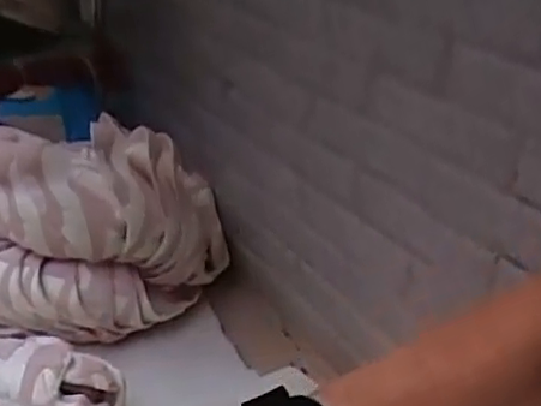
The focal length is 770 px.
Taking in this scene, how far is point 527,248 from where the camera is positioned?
0.81 m

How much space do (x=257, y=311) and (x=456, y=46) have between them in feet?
2.22

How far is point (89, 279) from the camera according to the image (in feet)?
3.91

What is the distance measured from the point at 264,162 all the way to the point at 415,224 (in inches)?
19.39

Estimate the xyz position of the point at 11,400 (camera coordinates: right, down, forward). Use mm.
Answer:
(-301, 229, 893)

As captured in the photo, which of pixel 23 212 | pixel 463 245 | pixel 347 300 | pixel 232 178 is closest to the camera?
pixel 463 245

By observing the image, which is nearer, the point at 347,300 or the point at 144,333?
the point at 347,300

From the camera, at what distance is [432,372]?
32.9cm

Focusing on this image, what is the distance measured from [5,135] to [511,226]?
79.9 cm

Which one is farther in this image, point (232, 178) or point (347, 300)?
point (232, 178)

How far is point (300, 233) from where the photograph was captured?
1158 millimetres

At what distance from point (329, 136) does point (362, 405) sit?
73.7cm

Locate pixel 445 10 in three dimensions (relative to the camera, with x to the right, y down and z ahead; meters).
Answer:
(0.238, -0.261, 1.045)

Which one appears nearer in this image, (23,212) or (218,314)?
(23,212)

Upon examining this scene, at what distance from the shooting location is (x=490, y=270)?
2.781 feet

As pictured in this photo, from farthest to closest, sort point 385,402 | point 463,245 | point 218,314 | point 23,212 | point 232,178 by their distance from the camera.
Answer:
point 232,178 > point 218,314 > point 23,212 > point 463,245 > point 385,402

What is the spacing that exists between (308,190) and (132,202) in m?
0.27

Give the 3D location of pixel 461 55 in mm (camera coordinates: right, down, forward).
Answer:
(205, -158, 827)

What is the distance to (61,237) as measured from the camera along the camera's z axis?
1.18m

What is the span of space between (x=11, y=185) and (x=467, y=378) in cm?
98.2

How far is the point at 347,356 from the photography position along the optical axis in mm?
1098

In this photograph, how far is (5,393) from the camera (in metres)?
0.91

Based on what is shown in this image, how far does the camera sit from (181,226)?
1.25 metres
